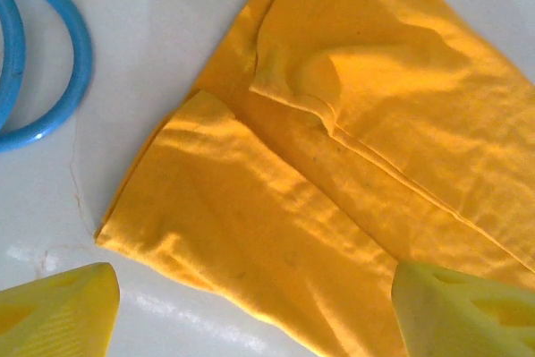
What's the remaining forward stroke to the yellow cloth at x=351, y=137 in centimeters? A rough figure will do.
13
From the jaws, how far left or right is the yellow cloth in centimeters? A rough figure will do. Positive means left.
-6
